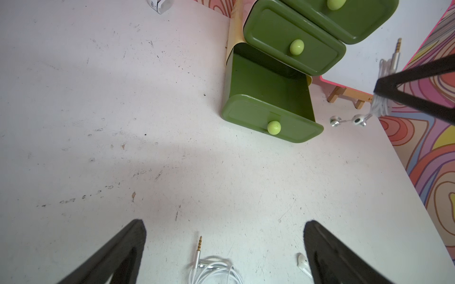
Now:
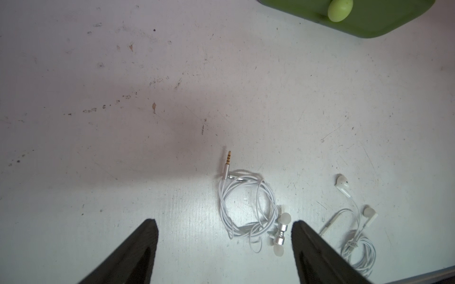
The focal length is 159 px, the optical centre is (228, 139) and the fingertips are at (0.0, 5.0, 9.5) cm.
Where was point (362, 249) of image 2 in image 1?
out of view
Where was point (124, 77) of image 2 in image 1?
[111, 170]
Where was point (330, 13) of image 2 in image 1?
[269, 129]
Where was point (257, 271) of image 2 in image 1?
out of view
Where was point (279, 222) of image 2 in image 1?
out of view
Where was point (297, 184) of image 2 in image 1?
[264, 268]
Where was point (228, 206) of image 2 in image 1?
out of view
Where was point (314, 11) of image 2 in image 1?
[259, 126]
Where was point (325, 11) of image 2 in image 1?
[266, 127]
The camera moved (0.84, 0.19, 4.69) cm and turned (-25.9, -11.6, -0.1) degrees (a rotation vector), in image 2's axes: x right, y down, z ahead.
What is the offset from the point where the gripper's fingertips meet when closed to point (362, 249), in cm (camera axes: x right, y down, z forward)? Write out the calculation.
Match in image 1: out of view, so can't triangulate
Depth by eye ~ 22.6 cm
Right of the camera ~ 19.1 cm
Down from the camera ~ 14.7 cm
Offset = (right, down, depth) - fingertips = (19.1, 14.7, 22.6) - (0.0, 5.0, 9.5) = (19.1, 9.7, 13.1) cm
Would the fingertips close on that exact spot? no
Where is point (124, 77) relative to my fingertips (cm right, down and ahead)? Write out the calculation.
Match in image 1: (111, 170)
Lens distortion: small
Without the rotation = (111, 170) rotated by (25.9, 11.6, 0.1) degrees = (154, 97)
Disparity in x = 154 - 124 = 30 px
Pixels from centre = 154 - 228 = -74 px
Depth = (focal length * move right - pixels from centre * move ahead) / disparity = (159 * 0.84 - (-74) * 4.69) / 30 = (133.56 - (-347.06)) / 30 = 480.62 / 30 = 16.0 cm
Right of the camera ~ -10.5 cm
Down from the camera ~ -5.8 cm
Offset = (right, down, depth) - fingertips = (-10.5, -5.8, 16.0) - (0.0, 5.0, 9.5) = (-10.5, -10.8, 6.5) cm
Would the fingertips close on that exact spot? no
